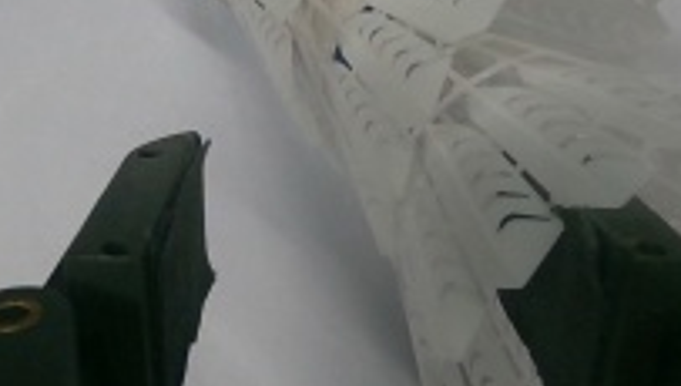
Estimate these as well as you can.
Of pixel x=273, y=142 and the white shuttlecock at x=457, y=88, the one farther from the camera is pixel x=273, y=142.
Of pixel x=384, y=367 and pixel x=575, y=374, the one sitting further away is pixel x=384, y=367.
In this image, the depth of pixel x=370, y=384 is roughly 13.7 centimeters.
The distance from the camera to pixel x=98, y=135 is 16.8 centimeters.
